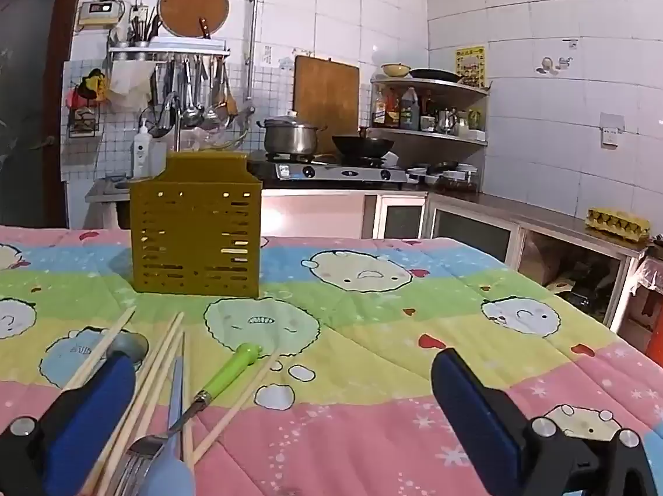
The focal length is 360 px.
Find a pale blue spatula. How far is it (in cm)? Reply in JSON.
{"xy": [168, 488], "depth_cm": 14.7}
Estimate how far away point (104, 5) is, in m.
1.276
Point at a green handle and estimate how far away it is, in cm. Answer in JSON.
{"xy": [245, 353], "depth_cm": 28.3}
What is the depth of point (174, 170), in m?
0.444
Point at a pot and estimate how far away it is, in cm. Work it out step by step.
Pixel: (284, 135)
Edges: (264, 136), (317, 138)
Size in the image = √((317 - 264)² + (138 - 136)²) = 53 px
True size ≈ 23.5 cm
Distance from the camera = focal length · true size / size in the image = 360 · 23.5 / 53 = 159.6 cm
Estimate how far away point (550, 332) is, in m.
0.291
